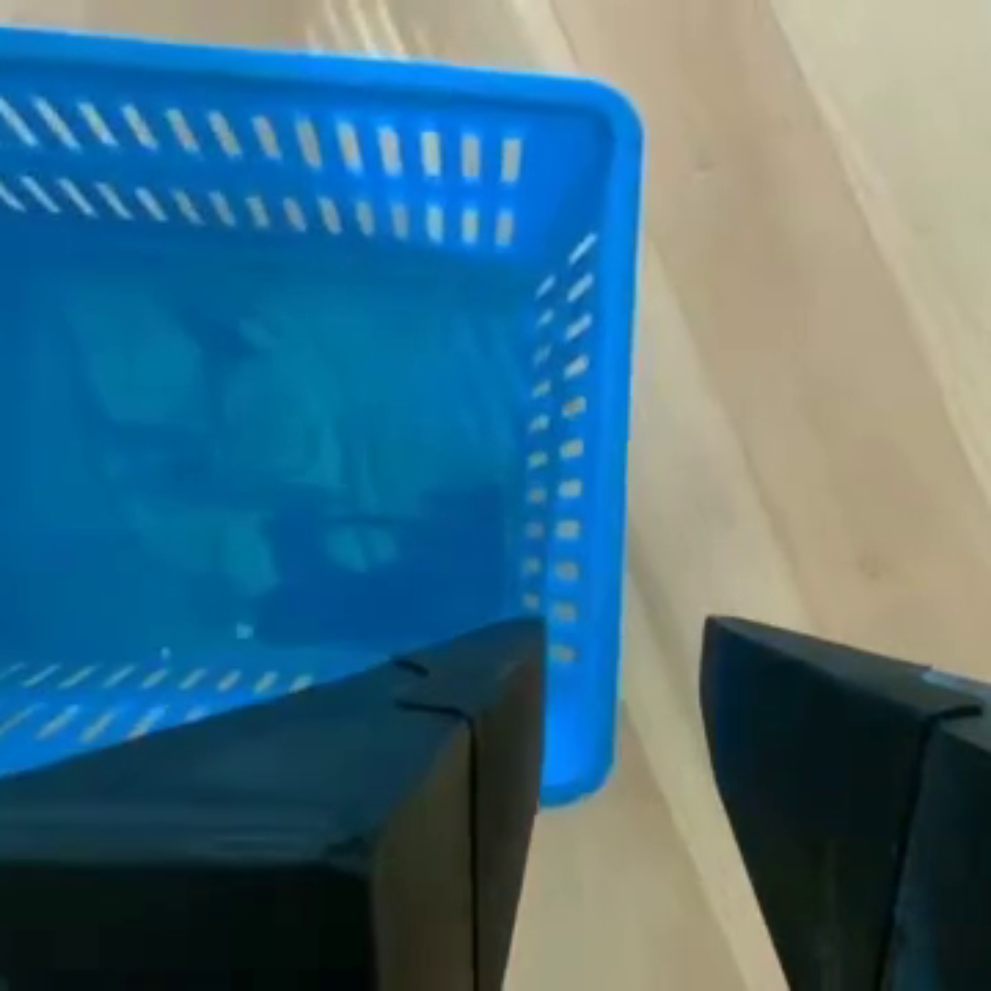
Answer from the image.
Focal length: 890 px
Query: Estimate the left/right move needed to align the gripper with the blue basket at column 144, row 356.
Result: left: 9.6 cm
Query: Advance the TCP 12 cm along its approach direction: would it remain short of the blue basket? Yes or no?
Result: no
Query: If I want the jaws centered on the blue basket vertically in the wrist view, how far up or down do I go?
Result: up: 2.1 cm
